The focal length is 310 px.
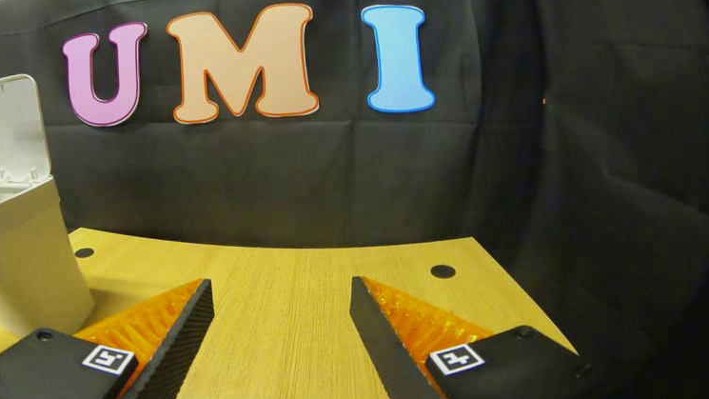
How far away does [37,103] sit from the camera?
0.267 m

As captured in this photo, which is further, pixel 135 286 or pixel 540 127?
pixel 540 127

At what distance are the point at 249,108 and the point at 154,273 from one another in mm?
455

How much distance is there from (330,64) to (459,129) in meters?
0.342

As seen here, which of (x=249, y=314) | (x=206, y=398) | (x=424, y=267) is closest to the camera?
(x=206, y=398)

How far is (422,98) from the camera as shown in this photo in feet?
2.191

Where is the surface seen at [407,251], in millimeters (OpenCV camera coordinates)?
(128, 137, 720)

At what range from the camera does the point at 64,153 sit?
1.885 ft

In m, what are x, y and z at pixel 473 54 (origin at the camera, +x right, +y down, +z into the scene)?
(0.308, -0.375, 0.647)

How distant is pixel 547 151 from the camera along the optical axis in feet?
2.457

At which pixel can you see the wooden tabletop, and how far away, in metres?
[278,371], 0.354 metres

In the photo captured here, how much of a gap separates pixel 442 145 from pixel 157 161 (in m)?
0.677

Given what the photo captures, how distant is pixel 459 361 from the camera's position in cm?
7.9

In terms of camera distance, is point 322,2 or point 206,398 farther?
point 322,2

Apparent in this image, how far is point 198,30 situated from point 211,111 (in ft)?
0.721

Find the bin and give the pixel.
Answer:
(7,252)

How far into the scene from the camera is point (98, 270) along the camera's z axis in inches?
19.33

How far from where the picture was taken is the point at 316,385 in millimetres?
338

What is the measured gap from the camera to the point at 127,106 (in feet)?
1.863
